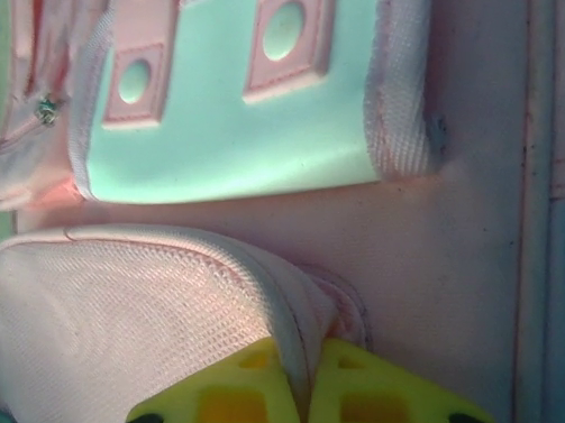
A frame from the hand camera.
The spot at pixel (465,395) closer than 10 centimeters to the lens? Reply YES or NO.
YES
